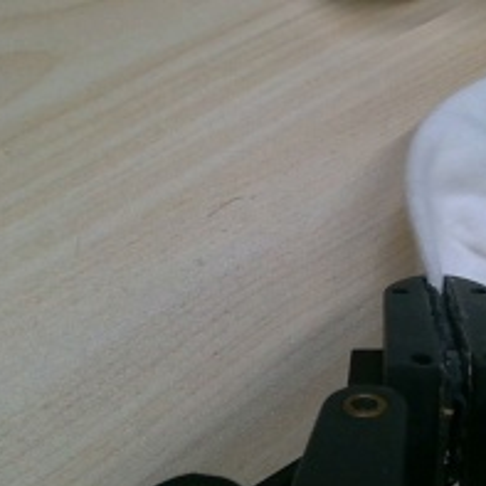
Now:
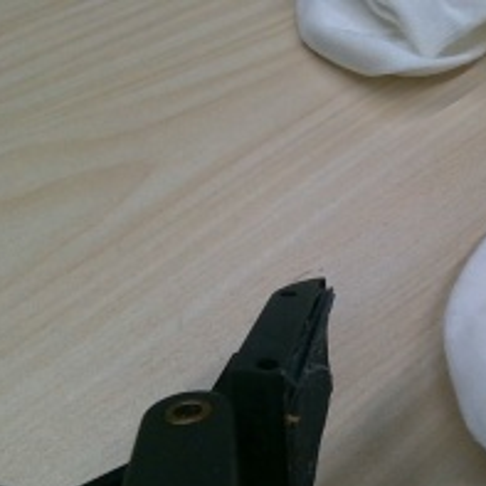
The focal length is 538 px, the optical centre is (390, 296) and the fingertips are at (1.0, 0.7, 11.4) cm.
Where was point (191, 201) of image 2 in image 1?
[104, 104]
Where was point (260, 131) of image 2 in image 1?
[195, 32]
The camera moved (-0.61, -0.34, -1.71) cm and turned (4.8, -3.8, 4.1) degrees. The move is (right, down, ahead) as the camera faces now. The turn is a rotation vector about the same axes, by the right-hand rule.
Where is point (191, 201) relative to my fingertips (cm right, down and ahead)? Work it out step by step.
Match in image 1: (104, 104)
Lens distortion: small
With the camera's turn undone = (104, 104) rotated by (-4.8, 3.8, -4.1) degrees = (144, 177)
Shift in x = 144 - 191 = -47 px
Pixels from centre = 144 - 390 = -246 px
Depth = (focal length * move right - pixels from centre * move ahead) / shift = (538 * (-0.61) - (-246) * (-1.71)) / (-47) = (-328.18 - 420.66) / (-47) = -748.84 / (-47) = 15.9 cm
Right of the camera = (x - centre x) * depth / focal length = (191 - 390) * 15.9 / 538 = -5.9 cm
Down from the camera = (y - centre y) * depth / focal length = (201 - 296) * 15.9 / 538 = -2.8 cm
Offset = (right, down, depth) - fingertips = (-5.9, -2.8, 15.9) - (1.0, 0.7, 11.4) = (-6.9, -3.5, 4.5) cm
Between the fingers? no
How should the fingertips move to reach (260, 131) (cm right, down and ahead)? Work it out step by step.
Match in image 1: (195, 32)
Lens distortion: small
With the camera's turn undone = (195, 32) rotated by (-4.8, 3.8, -4.1) degrees = (225, 103)
Shift in x = 225 - 260 = -35 px
Pixels from centre = 225 - 390 = -165 px
Depth = (focal length * move right - pixels from centre * move ahead) / shift = (538 * (-0.61) - (-165) * (-1.71)) / (-35) = (-328.18 - 282.15) / (-35) = -610.33 / (-35) = 17.4 cm
Right of the camera = (x - centre x) * depth / focal length = (260 - 390) * 17.4 / 538 = -4.2 cm
Down from the camera = (y - centre y) * depth / focal length = (131 - 296) * 17.4 / 538 = -5.3 cm
Offset = (right, down, depth) - fingertips = (-4.2, -5.3, 17.4) - (1.0, 0.7, 11.4) = (-5.2, -6.0, 6.0) cm
Between the fingers? no
